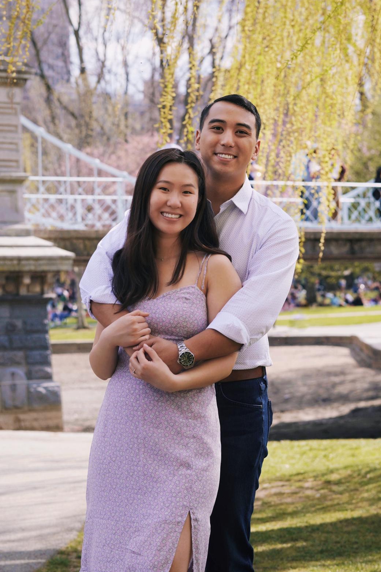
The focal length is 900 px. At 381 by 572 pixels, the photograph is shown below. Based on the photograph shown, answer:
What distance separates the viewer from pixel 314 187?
5548 millimetres

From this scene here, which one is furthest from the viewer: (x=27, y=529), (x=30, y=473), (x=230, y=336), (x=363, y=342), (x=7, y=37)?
(x=363, y=342)

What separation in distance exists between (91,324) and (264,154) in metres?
25.5

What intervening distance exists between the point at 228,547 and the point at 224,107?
122 centimetres

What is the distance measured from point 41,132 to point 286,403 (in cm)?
725

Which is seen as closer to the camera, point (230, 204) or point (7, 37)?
point (230, 204)

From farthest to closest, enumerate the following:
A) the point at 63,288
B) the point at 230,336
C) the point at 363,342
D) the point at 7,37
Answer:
the point at 63,288 > the point at 363,342 > the point at 7,37 > the point at 230,336

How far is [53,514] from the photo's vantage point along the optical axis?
17.2 ft

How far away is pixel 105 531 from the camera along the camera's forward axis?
220cm

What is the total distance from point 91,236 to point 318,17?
29.6 feet

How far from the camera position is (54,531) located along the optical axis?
191 inches

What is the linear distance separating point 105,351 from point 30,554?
242cm

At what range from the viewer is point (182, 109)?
28.5 m

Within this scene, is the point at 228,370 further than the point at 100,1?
No

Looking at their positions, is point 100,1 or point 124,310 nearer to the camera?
point 124,310

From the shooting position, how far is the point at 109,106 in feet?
73.1

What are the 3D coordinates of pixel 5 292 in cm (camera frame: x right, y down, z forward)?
(-222, 7, 1081)

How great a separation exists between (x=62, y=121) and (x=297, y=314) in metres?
10.5

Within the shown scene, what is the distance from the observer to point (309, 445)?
9826mm

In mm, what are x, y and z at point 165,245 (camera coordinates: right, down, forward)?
(-64, -105, 2352)

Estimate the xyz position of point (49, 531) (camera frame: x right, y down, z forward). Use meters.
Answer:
(-0.75, 1.31, 4.84)

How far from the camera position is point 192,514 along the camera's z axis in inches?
86.6

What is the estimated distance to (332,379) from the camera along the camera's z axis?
67.1 ft
